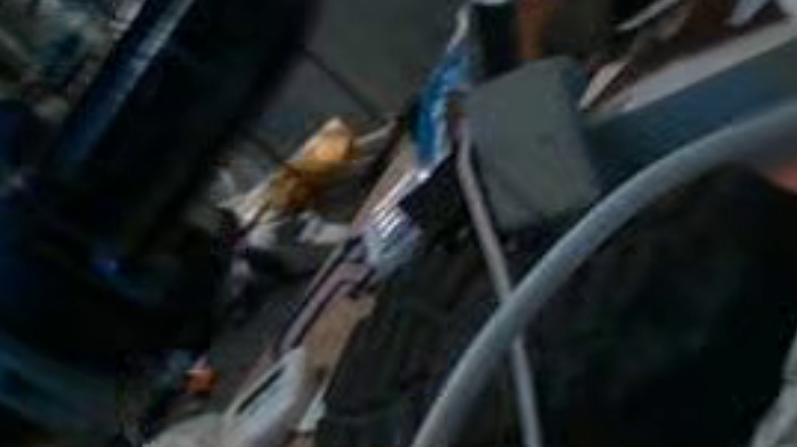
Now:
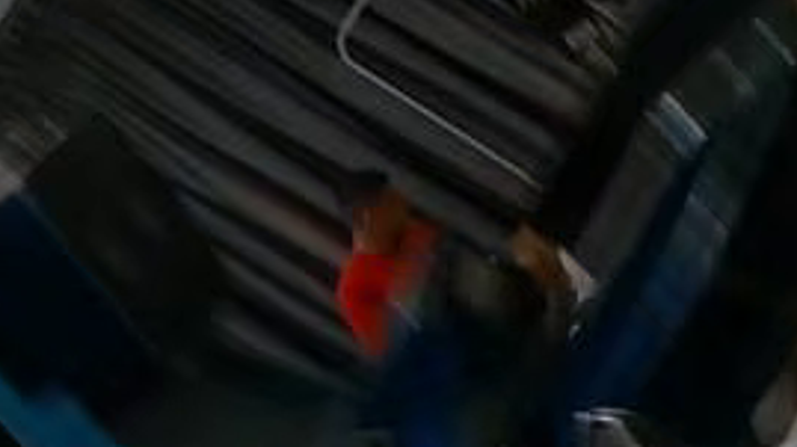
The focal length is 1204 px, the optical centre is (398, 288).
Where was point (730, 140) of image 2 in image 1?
moved
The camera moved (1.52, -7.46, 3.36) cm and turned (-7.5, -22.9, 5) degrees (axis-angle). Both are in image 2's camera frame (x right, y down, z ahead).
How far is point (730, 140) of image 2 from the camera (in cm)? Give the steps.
In image 1: it moved, so can't triangulate
Depth: about 13.8 cm
